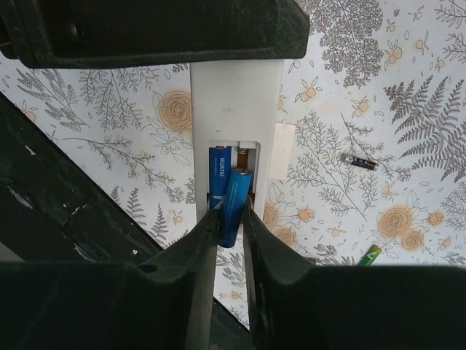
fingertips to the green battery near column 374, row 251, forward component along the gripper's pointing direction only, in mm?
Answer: Approximately 77 mm.
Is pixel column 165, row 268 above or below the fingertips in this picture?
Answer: In the picture, pixel column 165, row 268 is below the fingertips.
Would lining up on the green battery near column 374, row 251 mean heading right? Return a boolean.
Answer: true
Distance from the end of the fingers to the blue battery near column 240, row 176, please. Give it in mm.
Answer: It's 27 mm.
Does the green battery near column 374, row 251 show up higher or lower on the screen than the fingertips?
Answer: In the shot, the green battery near column 374, row 251 appears lower than the fingertips.
